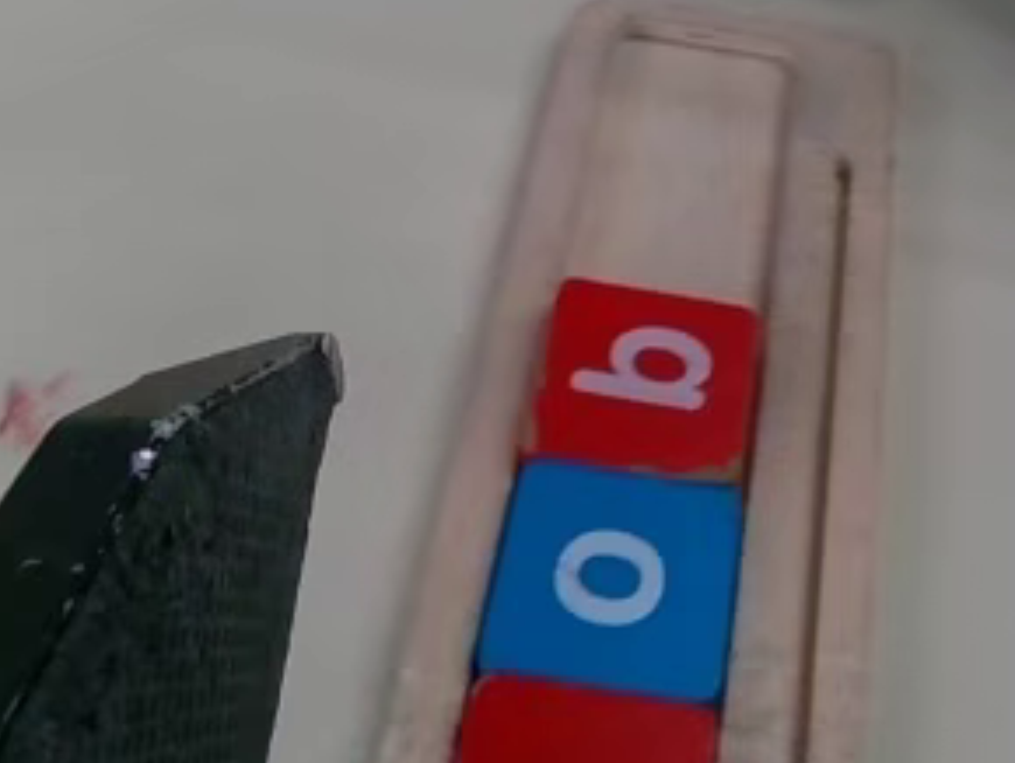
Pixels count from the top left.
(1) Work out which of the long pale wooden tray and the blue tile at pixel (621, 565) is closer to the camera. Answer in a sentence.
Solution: The blue tile is the nearer one.
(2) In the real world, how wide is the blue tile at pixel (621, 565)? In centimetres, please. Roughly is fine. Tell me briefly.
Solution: Around 3 centimetres across.
